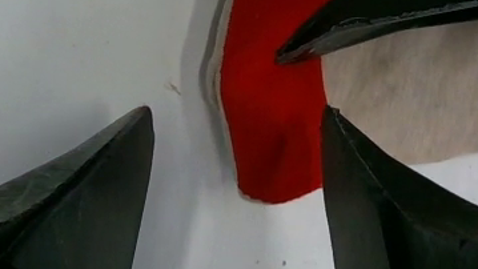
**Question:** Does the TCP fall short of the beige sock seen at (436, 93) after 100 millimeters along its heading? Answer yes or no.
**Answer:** No

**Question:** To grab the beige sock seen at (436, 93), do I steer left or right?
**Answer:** Right, that's it.

